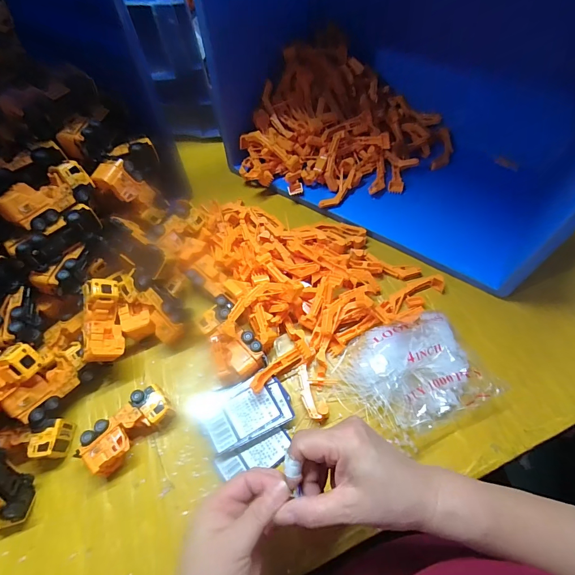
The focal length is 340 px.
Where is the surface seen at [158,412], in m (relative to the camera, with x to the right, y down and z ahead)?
(-0.144, 0.140, 0.384)

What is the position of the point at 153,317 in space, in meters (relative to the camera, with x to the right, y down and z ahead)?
(-0.168, 0.037, 0.430)

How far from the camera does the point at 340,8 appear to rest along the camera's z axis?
0.565m

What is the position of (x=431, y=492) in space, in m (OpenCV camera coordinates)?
(0.107, 0.152, 0.254)

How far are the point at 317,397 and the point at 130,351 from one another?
0.252m

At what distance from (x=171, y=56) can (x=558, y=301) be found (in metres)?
0.659

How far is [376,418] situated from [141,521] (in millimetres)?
270

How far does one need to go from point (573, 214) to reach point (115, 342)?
512 millimetres

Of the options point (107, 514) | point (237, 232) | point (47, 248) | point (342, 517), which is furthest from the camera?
point (237, 232)

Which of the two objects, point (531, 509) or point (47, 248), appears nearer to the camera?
point (531, 509)

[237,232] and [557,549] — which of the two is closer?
[557,549]

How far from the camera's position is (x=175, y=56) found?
0.513 metres

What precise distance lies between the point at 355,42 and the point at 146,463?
712 millimetres

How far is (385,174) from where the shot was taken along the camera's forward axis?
57.8 centimetres

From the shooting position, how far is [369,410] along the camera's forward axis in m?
0.395

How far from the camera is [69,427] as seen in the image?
39.7cm

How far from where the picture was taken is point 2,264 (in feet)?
1.235

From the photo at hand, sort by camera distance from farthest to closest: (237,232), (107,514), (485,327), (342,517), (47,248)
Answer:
(237,232)
(485,327)
(47,248)
(107,514)
(342,517)

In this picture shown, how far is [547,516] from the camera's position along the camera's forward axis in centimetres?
26.6

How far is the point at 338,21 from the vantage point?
1.901ft

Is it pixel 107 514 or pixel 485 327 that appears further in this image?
pixel 485 327

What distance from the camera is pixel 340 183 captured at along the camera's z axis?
556 millimetres

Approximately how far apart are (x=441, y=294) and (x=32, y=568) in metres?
0.559
